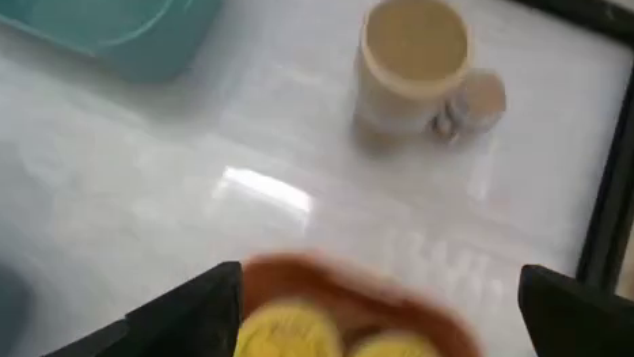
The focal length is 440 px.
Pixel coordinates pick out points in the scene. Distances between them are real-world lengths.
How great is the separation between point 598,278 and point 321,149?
21.9 cm

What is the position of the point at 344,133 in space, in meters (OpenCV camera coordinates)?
(0.021, -0.033, 0.333)

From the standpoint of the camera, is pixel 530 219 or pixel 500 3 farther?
pixel 500 3

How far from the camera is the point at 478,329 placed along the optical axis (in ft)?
0.977

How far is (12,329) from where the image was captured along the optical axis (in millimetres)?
287

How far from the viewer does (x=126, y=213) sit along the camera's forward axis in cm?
31.6

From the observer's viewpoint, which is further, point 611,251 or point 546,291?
point 611,251

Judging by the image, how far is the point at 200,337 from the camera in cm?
8.0

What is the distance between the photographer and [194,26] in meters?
0.318

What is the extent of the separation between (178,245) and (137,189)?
0.164 feet

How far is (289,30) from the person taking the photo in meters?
0.353

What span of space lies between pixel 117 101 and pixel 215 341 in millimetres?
293

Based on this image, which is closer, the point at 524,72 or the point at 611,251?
the point at 611,251

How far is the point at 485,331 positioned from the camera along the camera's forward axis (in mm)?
297

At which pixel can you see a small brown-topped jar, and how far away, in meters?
(483,97), 0.278 meters

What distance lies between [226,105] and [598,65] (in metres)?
0.297

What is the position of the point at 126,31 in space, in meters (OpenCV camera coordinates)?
(-0.142, -0.109, 0.345)

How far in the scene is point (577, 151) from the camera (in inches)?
13.04
